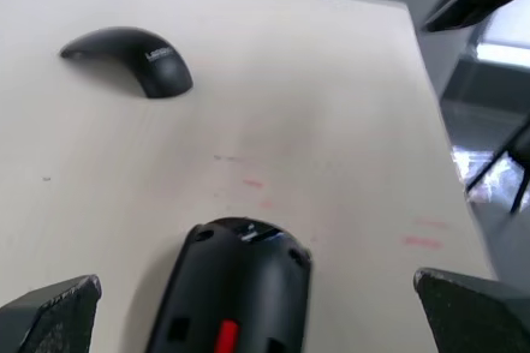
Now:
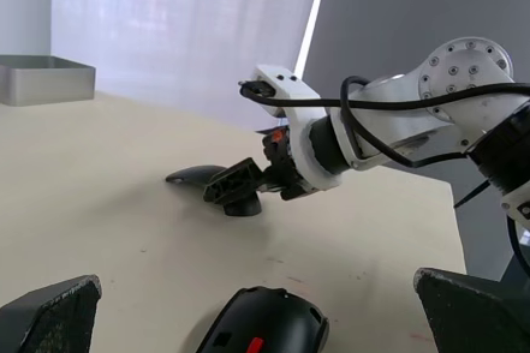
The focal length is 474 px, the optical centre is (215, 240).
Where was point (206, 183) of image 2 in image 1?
[114, 55]
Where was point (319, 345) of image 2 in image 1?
[306, 301]
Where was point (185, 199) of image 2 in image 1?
[90, 79]
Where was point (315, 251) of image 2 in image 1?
[269, 134]
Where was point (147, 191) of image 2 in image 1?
[39, 74]
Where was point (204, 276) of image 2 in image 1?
[137, 203]
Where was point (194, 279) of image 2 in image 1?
[123, 210]
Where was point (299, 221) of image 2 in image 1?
[243, 90]
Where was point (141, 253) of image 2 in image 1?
[45, 182]
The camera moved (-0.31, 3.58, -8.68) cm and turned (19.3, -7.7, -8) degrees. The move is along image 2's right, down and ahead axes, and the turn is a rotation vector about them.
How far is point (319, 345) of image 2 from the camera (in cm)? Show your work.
Match in image 1: (306, 301)
Lens distortion: small
Without the rotation = (306, 301) rotated by (-19.3, 7.7, 8) degrees = (366, 503)
Shift in y = 503 - 345 = 158 px
Pixels from centre = 503 - 240 = 263 px
Depth = (focal length * move down - pixels from centre * move ahead) / shift = (474 * 3.58 - 263 * (-8.68)) / 158 = (1696.92 - (-2282.84)) / 158 = 3979.76 / 158 = 25.2 cm
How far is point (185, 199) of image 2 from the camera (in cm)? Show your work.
Match in image 1: (90, 79)
Lens distortion: small
Without the rotation = (90, 79) rotated by (-19.3, 7.7, 8) degrees = (173, 236)
Shift in y = 236 - 199 = 37 px
Pixels from centre = 236 - 240 = -4 px
Depth = (focal length * move down - pixels from centre * move ahead) / shift = (474 * 3.58 - (-4) * (-8.68)) / 37 = (1696.92 - 34.72) / 37 = 1662.2 / 37 = 44.9 cm
